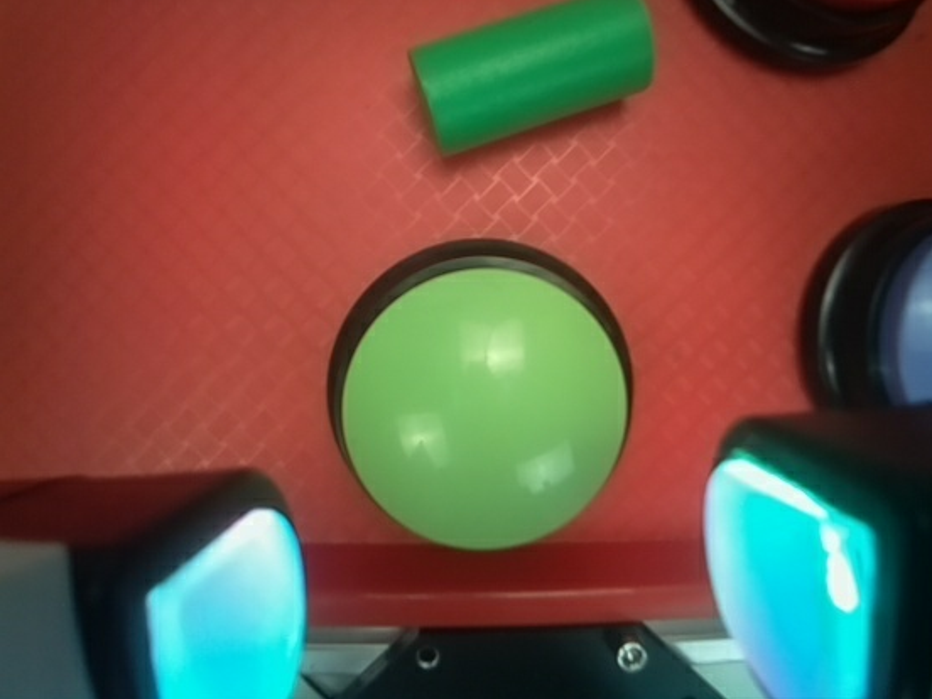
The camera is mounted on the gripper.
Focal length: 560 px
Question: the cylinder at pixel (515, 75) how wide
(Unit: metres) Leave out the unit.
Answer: 0.028

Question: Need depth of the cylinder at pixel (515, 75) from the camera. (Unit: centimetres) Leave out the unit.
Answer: 14.2

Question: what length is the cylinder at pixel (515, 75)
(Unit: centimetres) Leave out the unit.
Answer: 6.2

